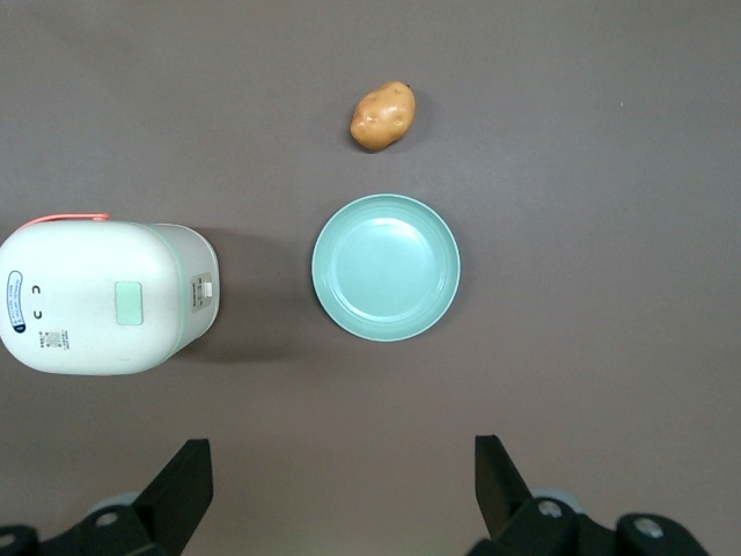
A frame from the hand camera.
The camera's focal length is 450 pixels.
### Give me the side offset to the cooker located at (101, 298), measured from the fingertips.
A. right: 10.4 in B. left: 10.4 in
B

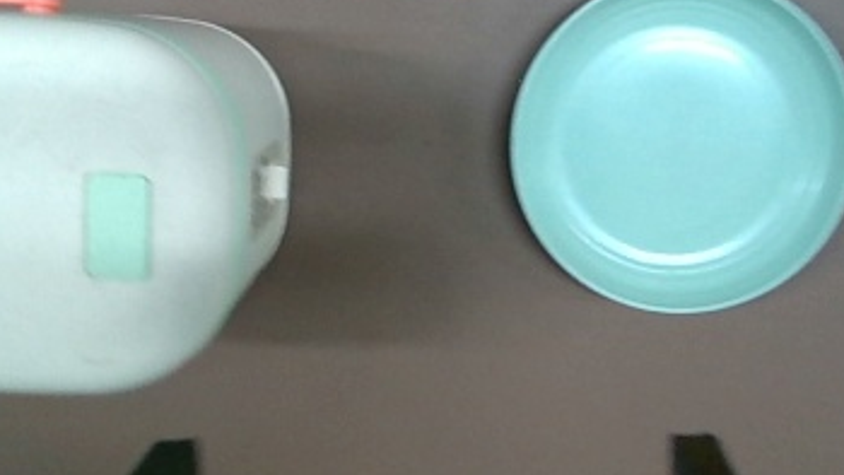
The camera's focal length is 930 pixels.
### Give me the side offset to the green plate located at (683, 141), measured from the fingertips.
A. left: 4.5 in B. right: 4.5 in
B

